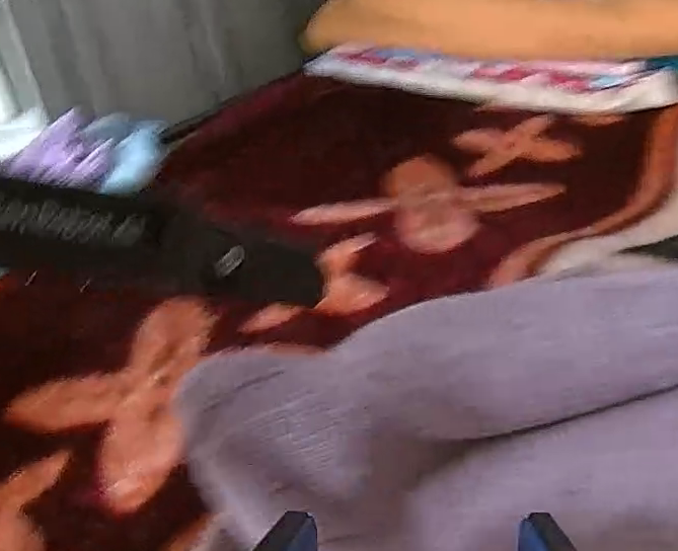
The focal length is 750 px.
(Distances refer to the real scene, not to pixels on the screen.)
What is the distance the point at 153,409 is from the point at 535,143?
1.261 feet

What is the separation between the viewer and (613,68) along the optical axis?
2.005 ft

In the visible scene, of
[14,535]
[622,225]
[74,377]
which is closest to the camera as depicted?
[14,535]

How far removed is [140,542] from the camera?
0.299 metres

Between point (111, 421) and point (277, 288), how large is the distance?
0.730 feet

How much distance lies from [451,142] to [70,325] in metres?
0.349

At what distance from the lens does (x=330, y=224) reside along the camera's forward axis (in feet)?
1.735

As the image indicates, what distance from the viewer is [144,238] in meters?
0.163

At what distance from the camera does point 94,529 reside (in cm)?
31.5

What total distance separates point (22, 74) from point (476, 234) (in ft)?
1.677

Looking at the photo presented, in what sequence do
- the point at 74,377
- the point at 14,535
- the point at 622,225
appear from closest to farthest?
the point at 14,535, the point at 74,377, the point at 622,225

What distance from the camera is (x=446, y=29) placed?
2.305 ft

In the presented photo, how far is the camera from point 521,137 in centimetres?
62.1

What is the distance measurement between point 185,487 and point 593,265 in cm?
24.5

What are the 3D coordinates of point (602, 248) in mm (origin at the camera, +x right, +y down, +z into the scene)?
(154, -18, 425)

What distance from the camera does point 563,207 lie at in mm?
516

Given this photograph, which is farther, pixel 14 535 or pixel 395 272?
pixel 395 272

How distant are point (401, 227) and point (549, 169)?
0.144 metres

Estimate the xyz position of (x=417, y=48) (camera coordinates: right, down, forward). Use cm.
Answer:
(7.5, -23.0, 73.6)

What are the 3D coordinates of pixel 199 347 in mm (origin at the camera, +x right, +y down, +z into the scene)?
(-81, 41, 433)

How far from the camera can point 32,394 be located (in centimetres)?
41.4
